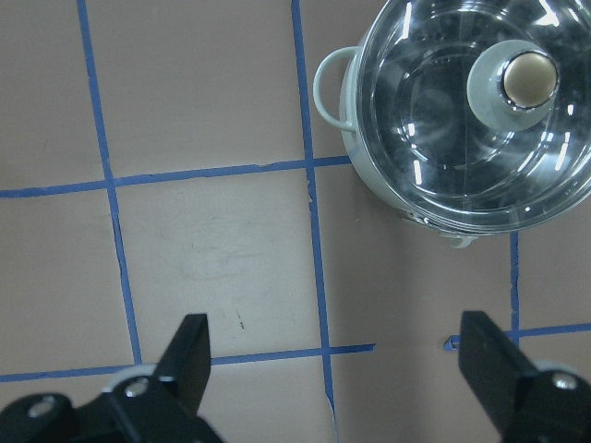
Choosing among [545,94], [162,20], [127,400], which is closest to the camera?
[127,400]

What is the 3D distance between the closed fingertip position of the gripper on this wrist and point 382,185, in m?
0.254

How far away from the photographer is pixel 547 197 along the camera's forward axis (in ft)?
1.316

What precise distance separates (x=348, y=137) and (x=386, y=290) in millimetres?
209

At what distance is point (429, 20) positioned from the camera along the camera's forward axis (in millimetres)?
419

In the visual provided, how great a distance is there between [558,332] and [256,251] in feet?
1.278

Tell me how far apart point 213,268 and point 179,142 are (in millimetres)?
156

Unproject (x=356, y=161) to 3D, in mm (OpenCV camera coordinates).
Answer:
(54, -58, 432)

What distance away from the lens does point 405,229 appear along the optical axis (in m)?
0.522

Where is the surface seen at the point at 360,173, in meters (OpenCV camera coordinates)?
(0.060, -0.048, 0.450)

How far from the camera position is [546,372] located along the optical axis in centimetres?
10.3

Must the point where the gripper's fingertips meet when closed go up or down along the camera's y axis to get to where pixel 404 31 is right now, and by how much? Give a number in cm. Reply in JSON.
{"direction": "up", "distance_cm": 21.7}

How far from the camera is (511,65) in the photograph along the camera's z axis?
1.014 feet

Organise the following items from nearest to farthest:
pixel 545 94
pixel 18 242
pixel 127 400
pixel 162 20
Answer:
pixel 127 400 → pixel 545 94 → pixel 162 20 → pixel 18 242

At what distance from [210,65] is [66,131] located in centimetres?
18.7

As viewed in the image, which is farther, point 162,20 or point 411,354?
point 411,354

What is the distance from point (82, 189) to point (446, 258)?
44.6 cm

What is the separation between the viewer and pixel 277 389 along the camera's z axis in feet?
1.817

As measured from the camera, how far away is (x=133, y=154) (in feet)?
1.673

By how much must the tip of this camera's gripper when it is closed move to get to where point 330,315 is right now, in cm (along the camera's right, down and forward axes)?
(2.2, 8.0, 38.0)

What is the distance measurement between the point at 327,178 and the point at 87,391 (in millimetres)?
411

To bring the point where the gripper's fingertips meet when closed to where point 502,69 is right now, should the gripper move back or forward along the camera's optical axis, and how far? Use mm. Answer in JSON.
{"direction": "forward", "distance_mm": 153}

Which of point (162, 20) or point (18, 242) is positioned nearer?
point (162, 20)

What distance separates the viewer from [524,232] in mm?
520

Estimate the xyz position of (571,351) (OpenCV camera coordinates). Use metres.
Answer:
(0.337, 0.165, 0.541)

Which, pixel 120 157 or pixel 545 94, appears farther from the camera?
pixel 120 157

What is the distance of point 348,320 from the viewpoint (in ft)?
1.771
